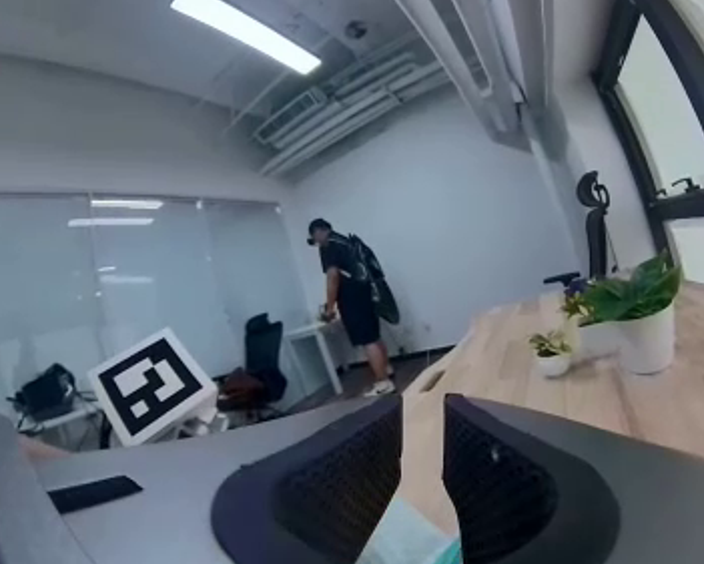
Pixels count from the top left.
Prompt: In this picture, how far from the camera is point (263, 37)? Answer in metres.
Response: About 1.78 m

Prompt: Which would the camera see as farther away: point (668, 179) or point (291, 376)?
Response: Point (291, 376)

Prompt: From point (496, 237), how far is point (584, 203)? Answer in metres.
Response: About 1.56 m

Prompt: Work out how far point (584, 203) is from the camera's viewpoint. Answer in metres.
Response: About 1.14 m

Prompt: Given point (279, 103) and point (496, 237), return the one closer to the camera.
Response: Point (496, 237)

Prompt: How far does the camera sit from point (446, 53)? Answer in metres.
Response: About 1.27 m

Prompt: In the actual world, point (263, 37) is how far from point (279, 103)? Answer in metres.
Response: About 1.58 m

